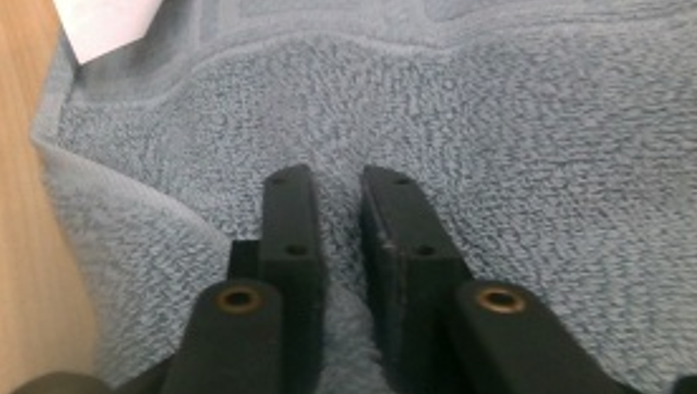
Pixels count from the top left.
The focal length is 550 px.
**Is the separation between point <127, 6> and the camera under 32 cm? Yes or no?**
Yes

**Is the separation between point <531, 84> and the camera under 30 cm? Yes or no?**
Yes

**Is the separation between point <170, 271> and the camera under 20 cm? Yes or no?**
Yes

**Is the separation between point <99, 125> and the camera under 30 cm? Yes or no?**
Yes

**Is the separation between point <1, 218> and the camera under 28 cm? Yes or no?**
Yes

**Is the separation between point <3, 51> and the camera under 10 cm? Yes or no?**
No

